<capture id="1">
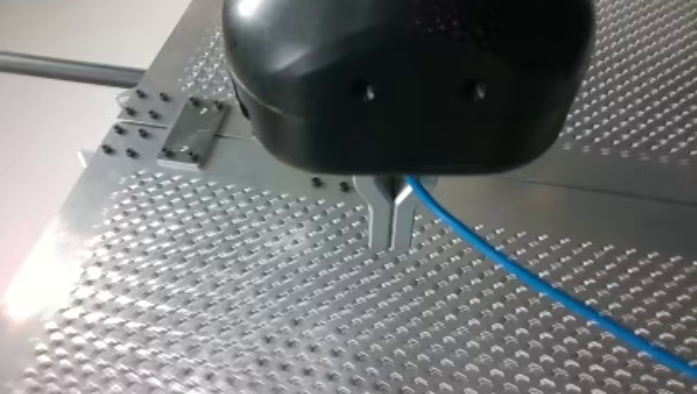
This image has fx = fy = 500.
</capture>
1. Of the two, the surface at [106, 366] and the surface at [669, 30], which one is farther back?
the surface at [669, 30]
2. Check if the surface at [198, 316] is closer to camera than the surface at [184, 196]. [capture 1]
yes
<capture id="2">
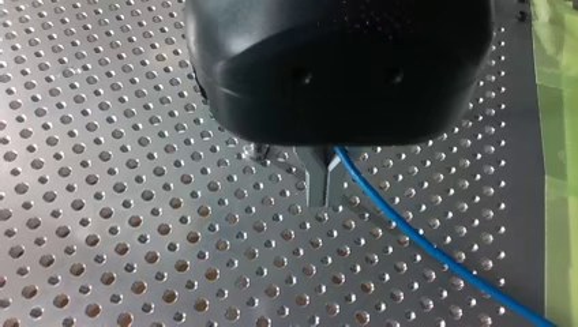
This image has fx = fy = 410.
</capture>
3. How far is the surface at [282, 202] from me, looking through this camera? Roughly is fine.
about 297 mm
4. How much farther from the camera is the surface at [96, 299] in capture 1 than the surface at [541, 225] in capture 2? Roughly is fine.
146 mm
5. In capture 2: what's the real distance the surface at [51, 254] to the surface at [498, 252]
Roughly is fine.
about 302 mm
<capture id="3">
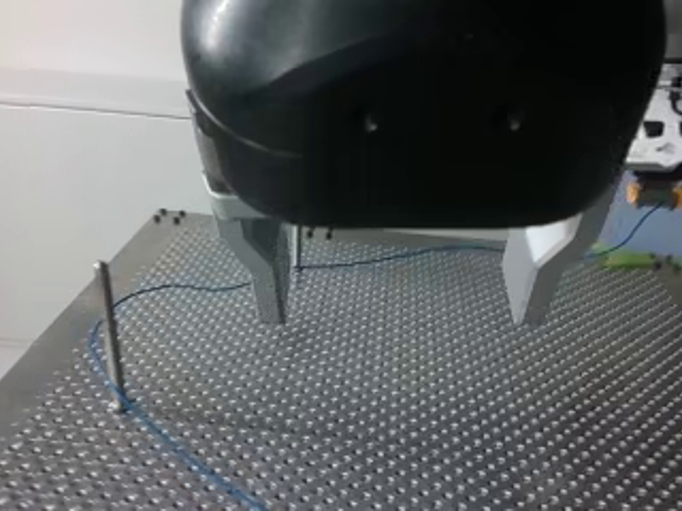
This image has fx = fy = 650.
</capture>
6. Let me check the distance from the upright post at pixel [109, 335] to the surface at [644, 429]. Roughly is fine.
about 521 mm
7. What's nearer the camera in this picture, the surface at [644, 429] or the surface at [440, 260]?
the surface at [644, 429]
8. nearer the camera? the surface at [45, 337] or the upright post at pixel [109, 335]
the upright post at pixel [109, 335]
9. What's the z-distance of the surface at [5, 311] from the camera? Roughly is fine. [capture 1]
about 454 mm
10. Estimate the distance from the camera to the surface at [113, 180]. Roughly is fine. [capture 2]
about 290 mm
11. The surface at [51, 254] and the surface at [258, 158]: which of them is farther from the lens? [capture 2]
the surface at [258, 158]
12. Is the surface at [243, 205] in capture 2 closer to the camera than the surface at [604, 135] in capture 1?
yes
